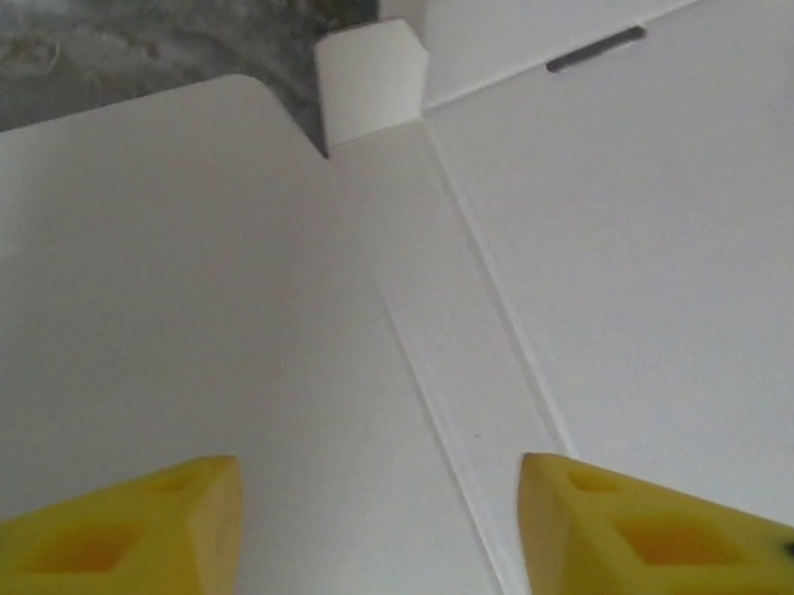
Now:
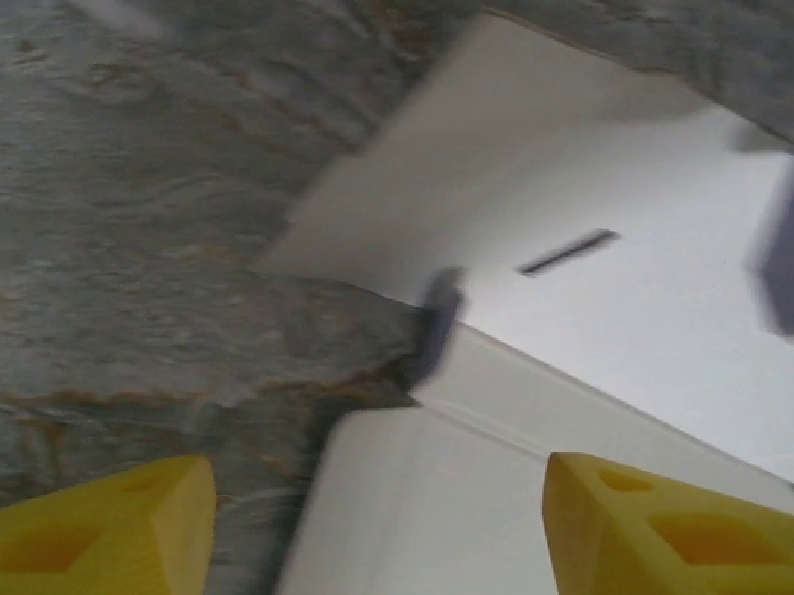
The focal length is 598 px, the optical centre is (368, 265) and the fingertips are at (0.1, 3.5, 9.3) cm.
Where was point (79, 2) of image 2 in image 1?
out of view
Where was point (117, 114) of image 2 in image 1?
[22, 88]
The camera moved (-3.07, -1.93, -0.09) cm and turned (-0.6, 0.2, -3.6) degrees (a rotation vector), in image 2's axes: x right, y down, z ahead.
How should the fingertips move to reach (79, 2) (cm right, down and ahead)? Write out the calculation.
Match in image 1: out of view, so can't triangulate
Depth ≈ 20.9 cm
Right of the camera = (x - centre x) × depth / focal length = (79 - 368) × 20.9 / 598 = -10.1 cm
Down from the camera = (y - centre y) × depth / focal length = (2 - 265) × 20.9 / 598 = -9.2 cm
Offset = (right, down, depth) - fingertips = (-10.1, -9.2, 20.9) - (0.1, 3.5, 9.3) = (-10.2, -12.7, 11.6) cm
Would closing now pinch that exact spot? no
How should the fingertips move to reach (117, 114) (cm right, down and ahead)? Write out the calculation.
Match in image 1: (22, 88)
Lens distortion: small
Corrected for the turn = (22, 88) rotated by (0.6, -0.2, 3.6) degrees = (30, 59)
Shift in x = 30 - 117 = -87 px
Pixels from centre = 30 - 368 = -338 px
Depth = (focal length × move right - pixels from centre × move ahead) / shift = (598 × (-3.07) - (-338) × (-0.09)) / (-87) = (-1835.86 - 30.42) / (-87) = -1866.28 / (-87) = 21.5 cm
Right of the camera = (x - centre x) × depth / focal length = (117 - 368) × 21.5 / 598 = -9.0 cm
Down from the camera = (y - centre y) × depth / focal length = (114 - 265) × 21.5 / 598 = -5.4 cm
Offset = (right, down, depth) - fingertips = (-9.0, -5.4, 21.5) - (0.1, 3.5, 9.3) = (-9.1, -8.9, 12.2) cm
Would closing now pinch that exact spot? no
